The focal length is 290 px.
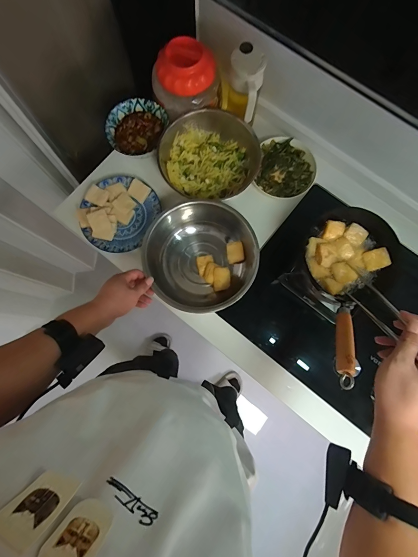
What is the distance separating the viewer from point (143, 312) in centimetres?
171.5

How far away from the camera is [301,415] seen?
697 mm

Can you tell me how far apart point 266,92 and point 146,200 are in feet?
1.505

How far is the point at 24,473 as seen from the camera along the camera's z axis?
0.217m

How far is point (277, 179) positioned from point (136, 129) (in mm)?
399

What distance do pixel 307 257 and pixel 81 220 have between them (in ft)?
1.820

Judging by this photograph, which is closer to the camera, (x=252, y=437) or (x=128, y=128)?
(x=128, y=128)

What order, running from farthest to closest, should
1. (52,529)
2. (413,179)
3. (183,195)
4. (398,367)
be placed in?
(413,179)
(183,195)
(398,367)
(52,529)

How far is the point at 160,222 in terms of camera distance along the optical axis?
2.194ft

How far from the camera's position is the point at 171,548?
214mm

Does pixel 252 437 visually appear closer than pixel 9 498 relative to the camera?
No

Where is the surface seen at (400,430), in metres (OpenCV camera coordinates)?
(0.226, 0.179, 0.338)

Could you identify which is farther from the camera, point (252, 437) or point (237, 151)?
point (252, 437)

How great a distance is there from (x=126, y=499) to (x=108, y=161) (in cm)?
77.1

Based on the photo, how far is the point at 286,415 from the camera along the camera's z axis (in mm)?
1537

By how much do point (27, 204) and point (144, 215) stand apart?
0.542 meters

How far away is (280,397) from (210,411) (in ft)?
1.216

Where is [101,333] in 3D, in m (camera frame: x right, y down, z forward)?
(-0.608, 0.312, 1.622)

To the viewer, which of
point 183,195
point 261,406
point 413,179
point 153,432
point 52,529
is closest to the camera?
point 52,529

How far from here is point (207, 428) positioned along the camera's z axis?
1.286ft

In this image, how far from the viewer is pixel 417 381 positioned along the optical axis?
13.60 inches

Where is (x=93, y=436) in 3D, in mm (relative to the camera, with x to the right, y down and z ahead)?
(-122, 166, 301)

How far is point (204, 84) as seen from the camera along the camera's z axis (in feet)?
2.316
